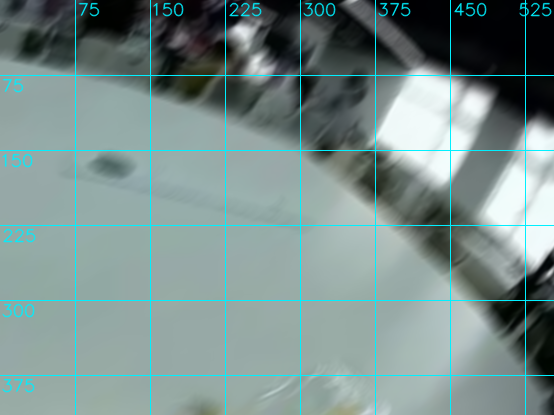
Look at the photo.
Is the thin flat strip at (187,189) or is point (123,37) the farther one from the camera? point (123,37)
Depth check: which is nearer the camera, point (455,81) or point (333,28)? point (455,81)
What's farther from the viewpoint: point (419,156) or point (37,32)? point (419,156)
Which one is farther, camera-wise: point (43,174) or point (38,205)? point (43,174)
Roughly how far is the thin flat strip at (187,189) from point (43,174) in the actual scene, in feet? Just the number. 0.5
